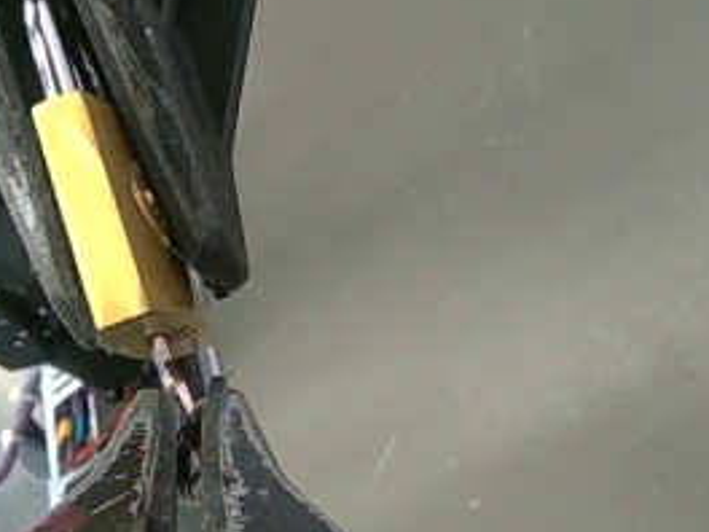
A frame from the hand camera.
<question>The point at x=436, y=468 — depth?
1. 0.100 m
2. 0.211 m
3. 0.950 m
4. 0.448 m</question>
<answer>4. 0.448 m</answer>
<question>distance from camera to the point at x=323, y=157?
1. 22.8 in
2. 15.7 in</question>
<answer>1. 22.8 in</answer>
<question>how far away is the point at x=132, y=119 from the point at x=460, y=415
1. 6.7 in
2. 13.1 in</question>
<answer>2. 13.1 in</answer>
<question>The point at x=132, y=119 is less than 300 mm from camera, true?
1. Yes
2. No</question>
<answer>1. Yes</answer>
